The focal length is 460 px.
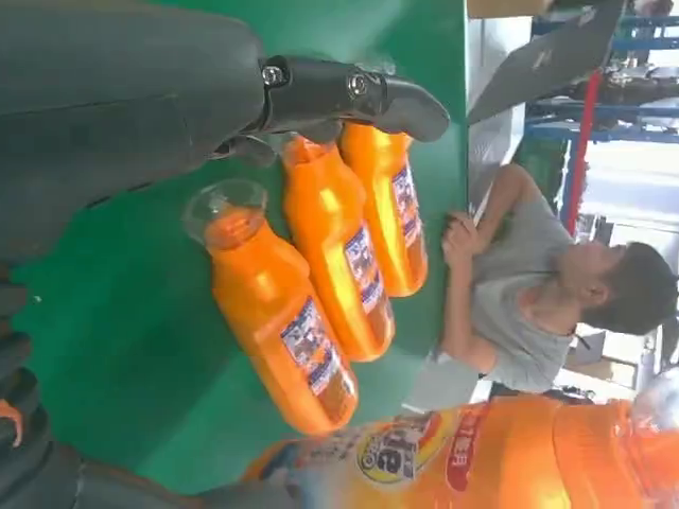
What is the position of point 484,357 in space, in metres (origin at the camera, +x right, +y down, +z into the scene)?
(0.304, 0.217, 0.965)

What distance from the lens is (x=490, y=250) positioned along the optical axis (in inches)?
40.12

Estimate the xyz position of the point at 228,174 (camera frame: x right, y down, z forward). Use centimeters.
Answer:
(-8.2, -5.9, 34.1)

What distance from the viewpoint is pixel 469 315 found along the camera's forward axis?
94.9 cm

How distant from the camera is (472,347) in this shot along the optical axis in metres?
0.96

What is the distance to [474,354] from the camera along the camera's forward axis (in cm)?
96.2

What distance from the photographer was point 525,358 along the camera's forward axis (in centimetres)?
94.9

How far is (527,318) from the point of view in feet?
3.04

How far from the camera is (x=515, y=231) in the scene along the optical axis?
3.338ft

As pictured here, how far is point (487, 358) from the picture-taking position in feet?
3.17

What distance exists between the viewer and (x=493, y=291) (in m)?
0.95
